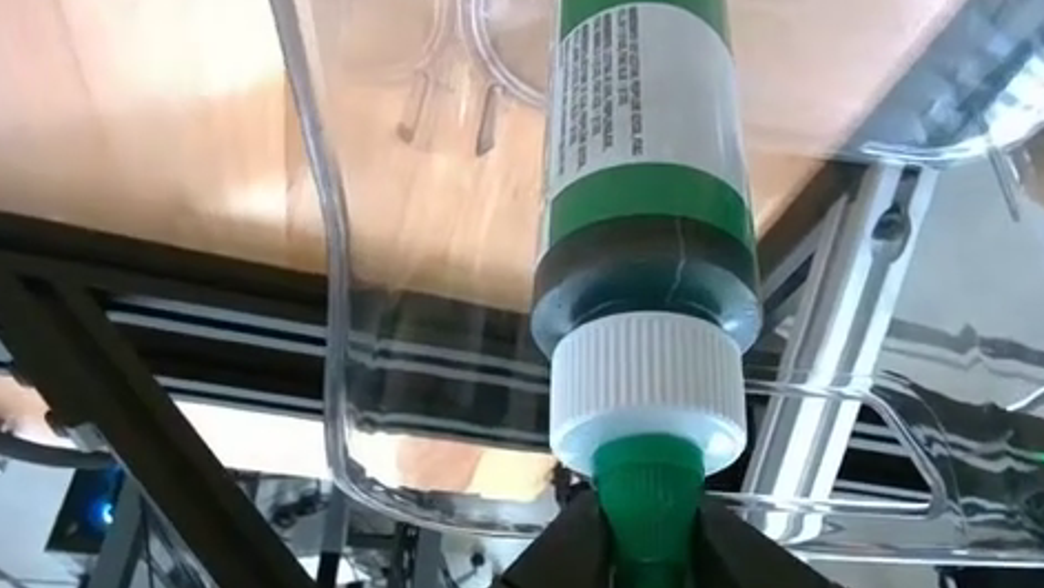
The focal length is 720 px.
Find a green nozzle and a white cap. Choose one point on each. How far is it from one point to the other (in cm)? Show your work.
Green nozzle: pixel (648, 473), depth ≈ 9.6 cm
White cap: pixel (648, 378), depth ≈ 9.6 cm
Difference in the image plane ≈ 1.3 cm
Depth difference = 9.6 - 9.6 = 0.0 cm
Distance = sqrt(difference in the image plane^2 + depth difference^2) = sqrt(1.3^2 + 0.0^2) = 1.3 cm
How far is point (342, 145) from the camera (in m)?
0.188
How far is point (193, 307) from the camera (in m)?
0.224
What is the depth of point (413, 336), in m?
0.261
